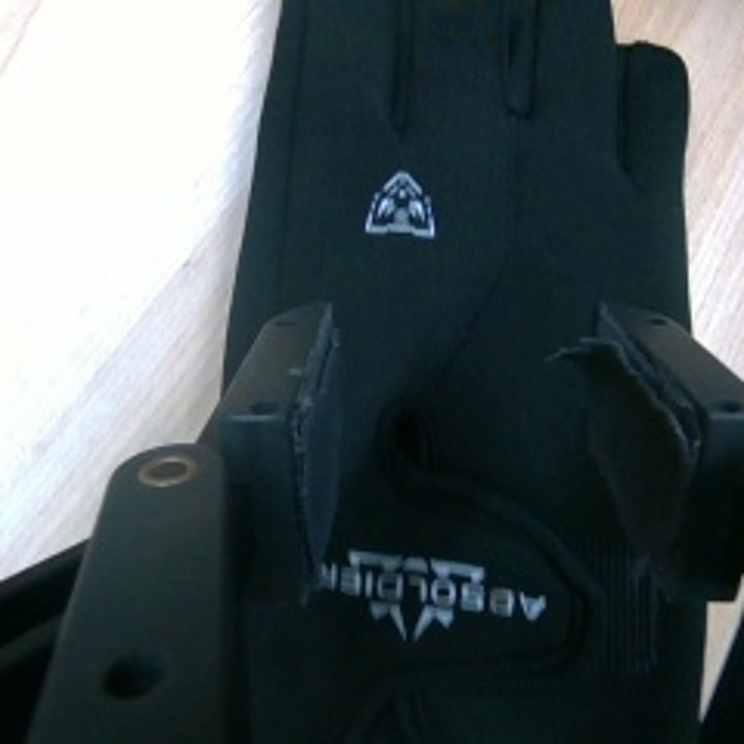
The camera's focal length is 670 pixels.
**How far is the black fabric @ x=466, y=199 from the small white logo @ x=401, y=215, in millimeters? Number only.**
15

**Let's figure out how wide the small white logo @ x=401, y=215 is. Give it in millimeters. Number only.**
12

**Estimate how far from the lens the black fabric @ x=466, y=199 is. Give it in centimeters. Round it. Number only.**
14

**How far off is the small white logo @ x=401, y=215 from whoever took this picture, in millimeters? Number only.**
139

